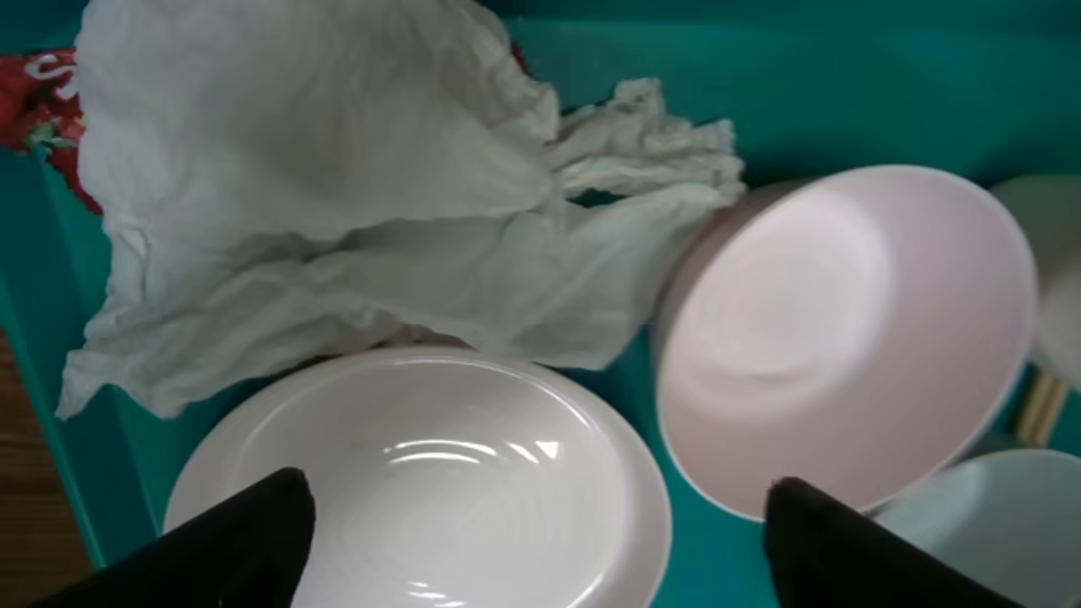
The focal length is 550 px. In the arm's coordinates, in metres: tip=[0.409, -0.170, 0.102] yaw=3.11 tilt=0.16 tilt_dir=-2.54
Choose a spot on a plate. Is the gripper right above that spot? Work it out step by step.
Plate: pixel (482, 473)
Where the gripper would land: (507, 330)
Offset right in the picture ≈ -0.009 m
Offset up in the picture ≈ -0.072 m
Picture right, in the arm's axes = (cos(yaw), sin(yaw)) = (cos(3.11), sin(3.11)) = (-1.000, 0.032)
Picture up, in the arm's axes = (-sin(yaw), cos(yaw)) = (-0.032, -1.000)
Move = offset right · picture right + offset up · picture up = -0.009 · (-1.000, 0.032) + (-0.072) · (-0.032, -1.000) = (0.011, 0.072) m
New position = tip + move = (0.409, -0.170) + (0.011, 0.072) = (0.420, -0.098) m
Length of the move = √(0.011² + 0.072²) = 0.073 m
Lined up (within 0.02 m)? 0.073 ≥ 0.02, so no
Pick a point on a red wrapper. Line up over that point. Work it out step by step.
Red wrapper: pixel (39, 95)
Where the gripper would land: (507, 330)
Offset right in the picture ≈ -0.107 m
Offset up in the picture ≈ 0.065 m
Picture right, in the arm's axes = (cos(yaw), sin(yaw)) = (cos(3.11), sin(3.11)) = (-1.000, 0.032)
Picture up, in the arm's axes = (-sin(yaw), cos(yaw)) = (-0.032, -1.000)
Move = offset right · picture right + offset up · picture up = -0.107 · (-1.000, 0.032) + 0.065 · (-0.032, -1.000) = (0.105, -0.068) m
New position = tip + move = (0.409, -0.170) + (0.105, -0.068) = (0.514, -0.238) m
Length of the move = √(0.105² + (-0.068)²) = 0.125 m
Lined up before the move (within 0.02 m)? 0.125 ≥ 0.02, so no
